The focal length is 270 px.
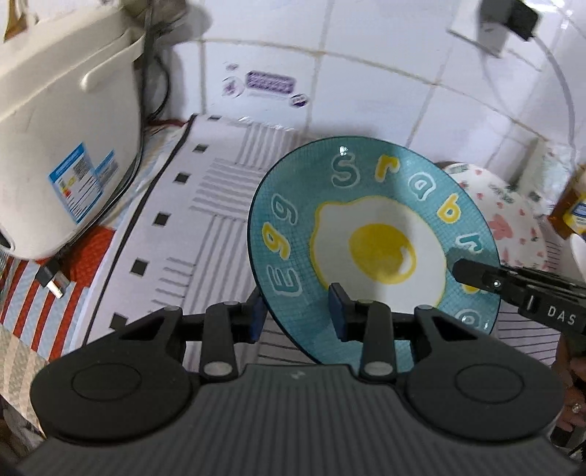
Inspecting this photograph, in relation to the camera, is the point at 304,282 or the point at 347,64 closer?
the point at 304,282

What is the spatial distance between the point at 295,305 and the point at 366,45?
0.295m

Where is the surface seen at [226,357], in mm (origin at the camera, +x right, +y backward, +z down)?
(-19, -66, 35)

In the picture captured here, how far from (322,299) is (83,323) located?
207 millimetres

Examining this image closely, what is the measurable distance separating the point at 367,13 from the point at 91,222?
14.49 inches

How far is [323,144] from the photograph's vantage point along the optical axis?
0.686 ft

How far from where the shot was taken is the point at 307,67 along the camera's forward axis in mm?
298

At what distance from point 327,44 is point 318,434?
345 millimetres

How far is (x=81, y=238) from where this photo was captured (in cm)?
22.3

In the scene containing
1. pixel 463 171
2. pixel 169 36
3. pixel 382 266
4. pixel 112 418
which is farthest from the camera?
pixel 463 171

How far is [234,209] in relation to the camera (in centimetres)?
26.8

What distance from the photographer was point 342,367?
6.2 centimetres

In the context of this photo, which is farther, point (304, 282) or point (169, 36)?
point (169, 36)

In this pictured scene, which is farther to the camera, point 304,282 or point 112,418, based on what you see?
point 304,282

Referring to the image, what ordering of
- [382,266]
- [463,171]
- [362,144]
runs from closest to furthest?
1. [382,266]
2. [362,144]
3. [463,171]

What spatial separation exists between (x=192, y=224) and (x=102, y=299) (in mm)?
114

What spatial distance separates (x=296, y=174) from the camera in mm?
195

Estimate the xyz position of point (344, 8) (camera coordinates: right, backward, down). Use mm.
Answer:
(54, -232, -244)

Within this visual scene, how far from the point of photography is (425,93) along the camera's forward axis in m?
0.300

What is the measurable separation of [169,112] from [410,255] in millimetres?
374

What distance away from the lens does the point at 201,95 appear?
33.7 cm

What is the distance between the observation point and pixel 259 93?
33.3cm

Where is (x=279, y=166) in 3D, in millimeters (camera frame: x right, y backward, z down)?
(-11, -187, -41)
